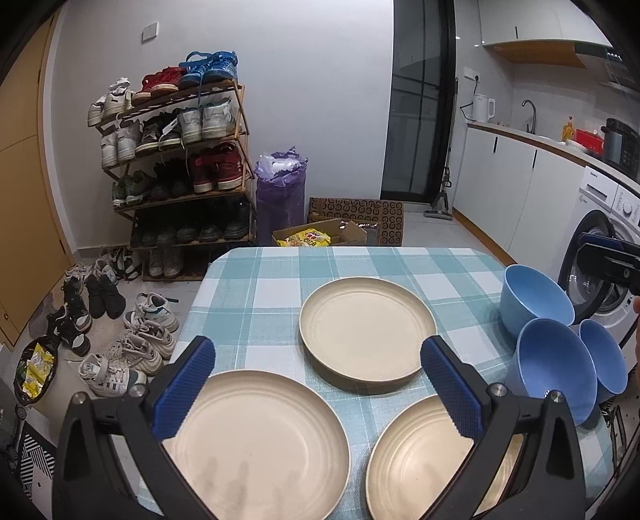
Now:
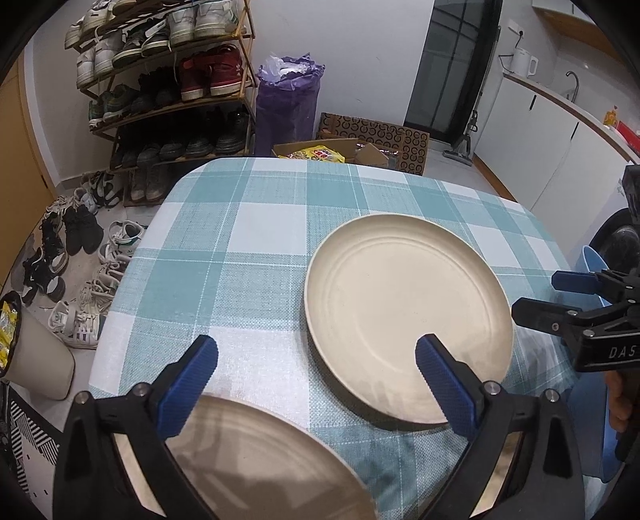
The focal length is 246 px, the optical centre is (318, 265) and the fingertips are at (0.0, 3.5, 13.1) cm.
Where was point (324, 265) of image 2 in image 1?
[310, 310]
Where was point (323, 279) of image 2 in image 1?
[310, 318]
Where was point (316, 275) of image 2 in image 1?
[305, 315]
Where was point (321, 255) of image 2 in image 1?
[307, 304]
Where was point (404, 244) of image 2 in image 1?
[363, 294]
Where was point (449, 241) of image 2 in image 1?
[391, 288]
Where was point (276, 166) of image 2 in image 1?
[277, 253]
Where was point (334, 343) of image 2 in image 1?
[317, 348]
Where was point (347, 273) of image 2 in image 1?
[325, 313]
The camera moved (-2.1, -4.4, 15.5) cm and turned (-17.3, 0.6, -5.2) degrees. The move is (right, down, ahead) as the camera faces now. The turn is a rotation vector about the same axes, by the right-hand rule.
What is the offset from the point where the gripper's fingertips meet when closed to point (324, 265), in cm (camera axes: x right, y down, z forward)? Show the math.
Match in image 1: (310, 310)
Lens distortion: small
Corrected for the turn = (310, 310) rotated by (17.3, -0.6, 5.2) degrees = (307, 234)
Parallax in y = 234 − 265 = -31 px
Pixels from centre = 234 − 265 = -31 px
Depth = (focal length × move down − pixels from centre × move ahead) ÷ parallax = (246 × (-4.4) − (-31) × 15.5) ÷ (-31) = (-1082.4 − (-480.5)) ÷ (-31) = -601.9 ÷ (-31) = 19.4 cm
Right of the camera = (x − centre x) × depth ÷ focal length = (324 − 318) × 19.4 ÷ 246 = 0.5 cm
Down from the camera = (y − centre y) × depth ÷ focal length = (265 − 265) × 19.4 ÷ 246 = 0.0 cm
From the fingertips = (right, down, depth) − fingertips = (0.5, 0.0, 19.4) − (0.0, 3.5, 13.1) = (0.5, -3.5, 6.3) cm
If I closed now, would that point be between the fingertips? no
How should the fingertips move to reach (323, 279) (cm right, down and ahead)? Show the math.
Match in image 1: (310, 318)
Lens distortion: small
Corrected for the turn = (310, 318) rotated by (17.3, -0.6, 5.2) degrees = (306, 242)
Parallax in y = 242 − 279 = -37 px
Pixels from centre = 242 − 265 = -23 px
Depth = (focal length × move down − pixels from centre × move ahead) ÷ parallax = (246 × (-4.4) − (-23) × 15.5) ÷ (-37) = (-1082.4 − (-356.5)) ÷ (-37) = -725.9 ÷ (-37) = 19.6 cm
Right of the camera = (x − centre x) × depth ÷ focal length = (323 − 318) × 19.6 ÷ 246 = 0.4 cm
Down from the camera = (y − centre y) × depth ÷ focal length = (279 − 265) × 19.6 ÷ 246 = 1.1 cm
From the fingertips = (right, down, depth) − fingertips = (0.4, 1.1, 19.6) − (0.0, 3.5, 13.1) = (0.4, -2.4, 6.5) cm
If I closed now, would that point be between the fingertips? no
